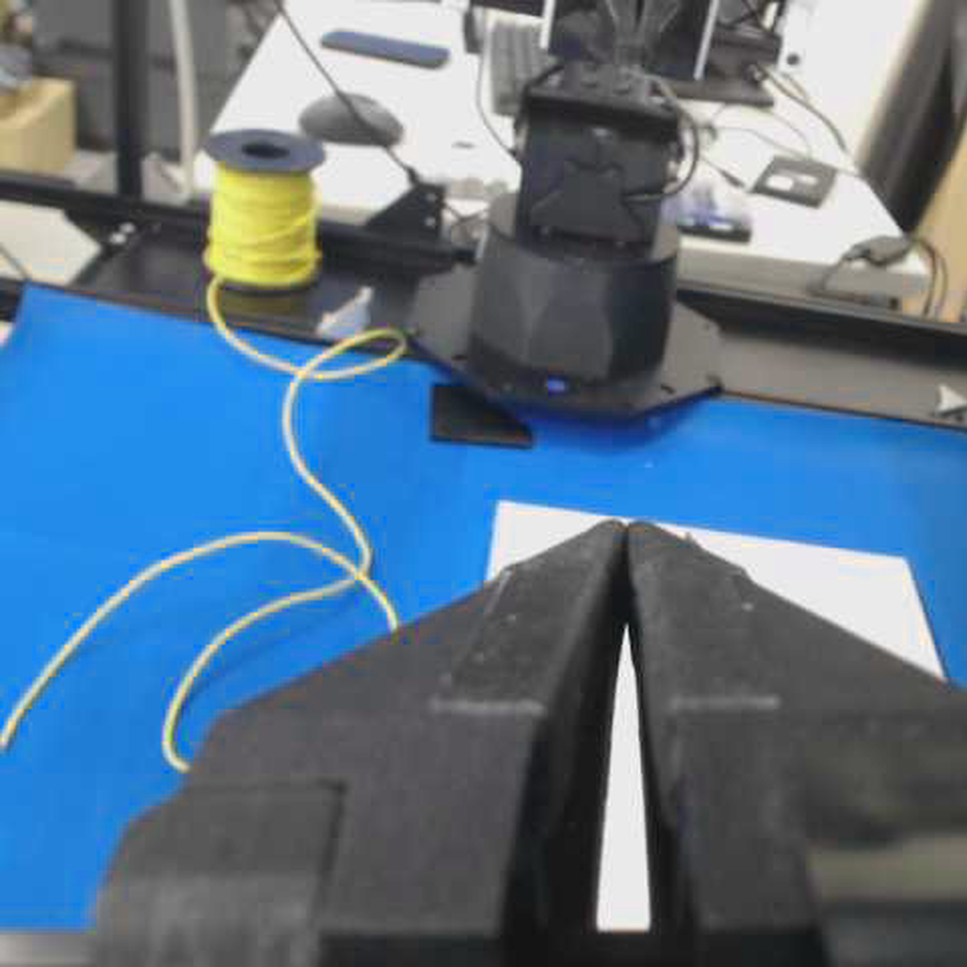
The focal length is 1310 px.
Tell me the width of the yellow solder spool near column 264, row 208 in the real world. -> 61 millimeters
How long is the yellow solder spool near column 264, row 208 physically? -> 100 millimeters
